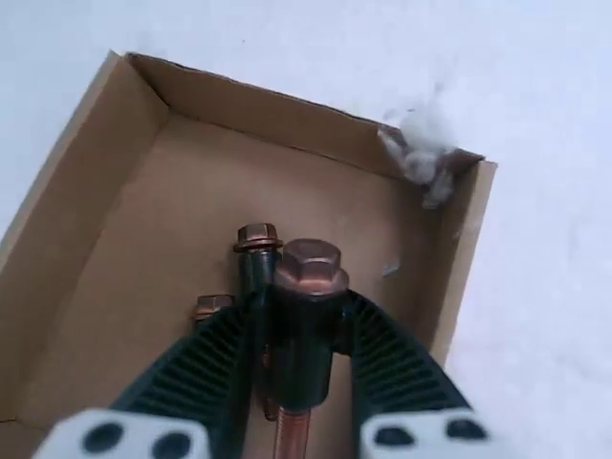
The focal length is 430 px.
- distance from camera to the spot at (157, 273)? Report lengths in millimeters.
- The depth is 187 mm.
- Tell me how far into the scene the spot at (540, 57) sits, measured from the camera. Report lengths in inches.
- The spot at (540, 57) sits about 8.3 in away.
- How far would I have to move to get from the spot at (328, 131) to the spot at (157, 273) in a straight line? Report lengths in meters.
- It's about 0.095 m.
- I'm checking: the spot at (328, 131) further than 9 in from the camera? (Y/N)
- N
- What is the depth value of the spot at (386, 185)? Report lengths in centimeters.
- Maybe 19.2 cm.
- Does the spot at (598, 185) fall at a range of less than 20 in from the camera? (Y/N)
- Y
